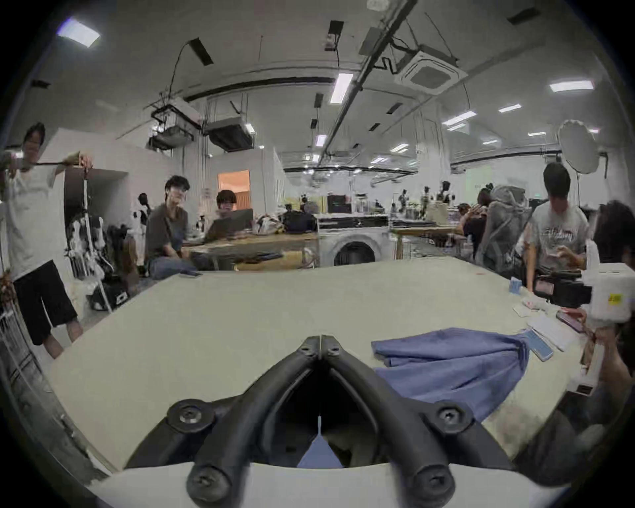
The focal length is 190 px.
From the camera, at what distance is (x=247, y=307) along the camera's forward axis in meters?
0.663

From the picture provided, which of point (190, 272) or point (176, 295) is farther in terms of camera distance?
point (190, 272)

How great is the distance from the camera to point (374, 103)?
5.670 meters

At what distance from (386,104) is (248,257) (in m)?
7.888

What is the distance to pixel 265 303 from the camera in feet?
2.291

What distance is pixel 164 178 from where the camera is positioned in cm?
398.4

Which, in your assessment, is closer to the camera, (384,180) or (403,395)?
(403,395)

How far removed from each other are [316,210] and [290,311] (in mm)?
5476

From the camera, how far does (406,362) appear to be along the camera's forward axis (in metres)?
0.356

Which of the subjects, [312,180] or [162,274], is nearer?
[162,274]

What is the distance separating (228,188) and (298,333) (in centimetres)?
635.5

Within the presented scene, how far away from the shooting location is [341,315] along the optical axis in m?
0.600

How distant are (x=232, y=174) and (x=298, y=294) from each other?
6158 mm

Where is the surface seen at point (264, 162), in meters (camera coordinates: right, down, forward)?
(-1.773, -3.044, 5.602)

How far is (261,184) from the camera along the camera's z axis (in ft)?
18.898

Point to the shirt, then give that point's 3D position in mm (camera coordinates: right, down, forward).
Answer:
[456,364], at (321, 254, 309)

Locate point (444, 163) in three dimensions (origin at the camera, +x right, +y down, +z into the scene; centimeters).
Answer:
(460.6, -329.4, 531.9)

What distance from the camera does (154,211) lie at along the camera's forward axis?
1.150 m
